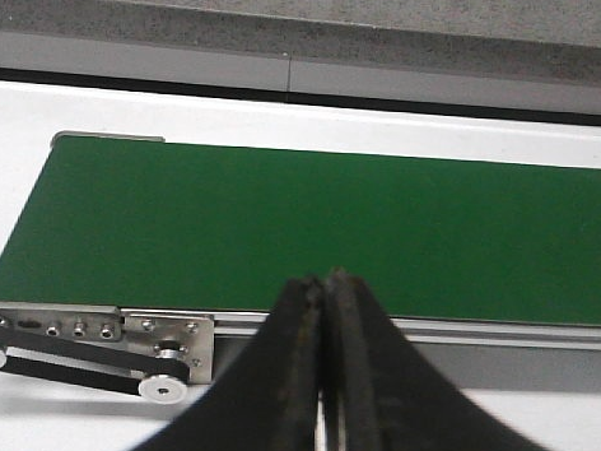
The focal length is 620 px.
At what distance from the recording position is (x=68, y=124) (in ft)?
1.893

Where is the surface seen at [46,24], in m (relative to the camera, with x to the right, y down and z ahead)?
(-0.234, -0.185, 0.574)

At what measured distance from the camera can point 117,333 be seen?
0.361 meters

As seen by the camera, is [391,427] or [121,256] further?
[121,256]

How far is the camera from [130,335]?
14.48 inches

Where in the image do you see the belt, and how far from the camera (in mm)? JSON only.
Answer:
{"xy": [357, 229], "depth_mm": 416}

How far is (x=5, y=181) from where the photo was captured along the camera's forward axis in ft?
1.701

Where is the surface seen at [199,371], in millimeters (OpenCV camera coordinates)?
(-62, 89, 397)

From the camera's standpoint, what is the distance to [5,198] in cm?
50.6

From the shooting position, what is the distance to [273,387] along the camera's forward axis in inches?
3.06

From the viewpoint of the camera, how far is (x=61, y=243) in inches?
15.29

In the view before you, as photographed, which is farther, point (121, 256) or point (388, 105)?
point (388, 105)

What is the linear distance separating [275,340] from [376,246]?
32.0 cm

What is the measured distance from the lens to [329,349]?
107 millimetres

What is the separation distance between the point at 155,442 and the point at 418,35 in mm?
556

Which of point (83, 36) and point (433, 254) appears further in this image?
point (83, 36)

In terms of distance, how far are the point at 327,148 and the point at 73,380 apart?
31.0 centimetres

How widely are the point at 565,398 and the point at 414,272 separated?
0.136m
